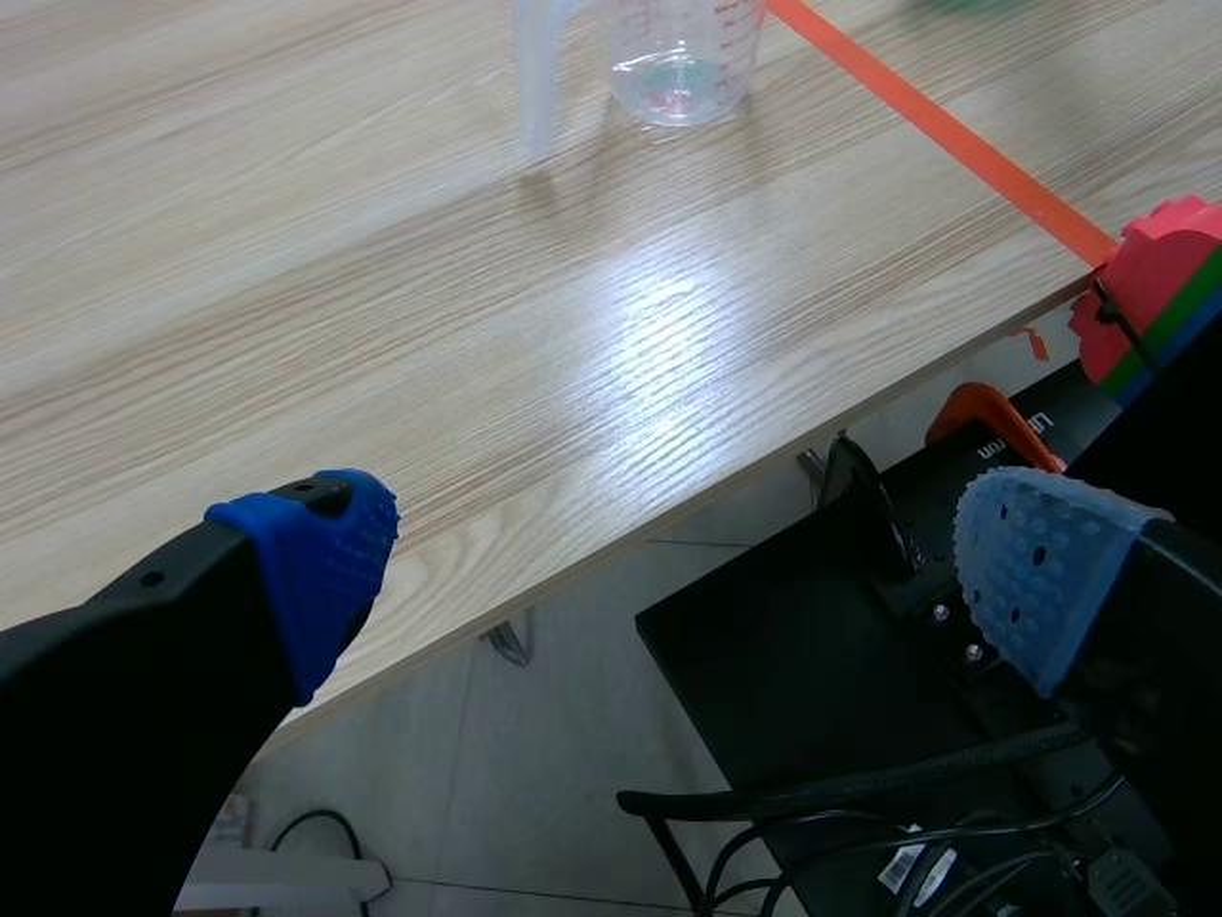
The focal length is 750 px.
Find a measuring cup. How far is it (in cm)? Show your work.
Pixel: (680, 56)
Opposite edges: (610, 63), (753, 63)
Apparent size = 753 - 610 = 143 px
Real size ~ 7.0 cm
Distance from the camera = focal length * real size / apparent size = 750 * 7.0 / 143 = 36.7 cm
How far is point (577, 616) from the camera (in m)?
1.029
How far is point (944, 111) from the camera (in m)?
0.382
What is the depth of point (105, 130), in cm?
41.5
